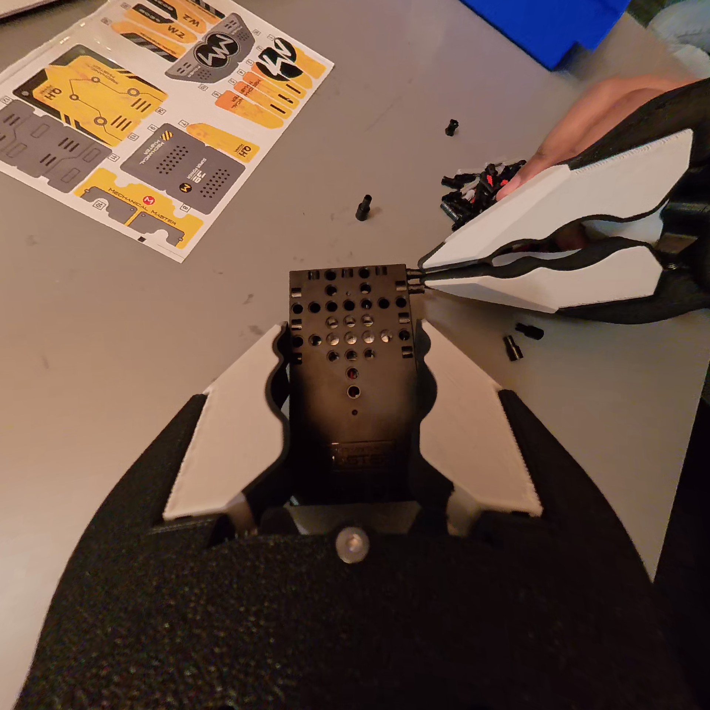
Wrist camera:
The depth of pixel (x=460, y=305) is 19.2 cm.
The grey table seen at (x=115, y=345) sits 13.8 cm from the camera.
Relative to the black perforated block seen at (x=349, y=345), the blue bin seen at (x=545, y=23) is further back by 12.9 cm.
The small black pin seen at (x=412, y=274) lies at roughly 14.4 cm from the camera.
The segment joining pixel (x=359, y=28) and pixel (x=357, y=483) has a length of 33.1 cm.
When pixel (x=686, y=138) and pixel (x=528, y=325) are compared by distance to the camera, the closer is pixel (x=686, y=138).
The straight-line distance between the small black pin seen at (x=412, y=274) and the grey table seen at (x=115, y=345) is 14.4 cm.
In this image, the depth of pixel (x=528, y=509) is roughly 6.1 cm.
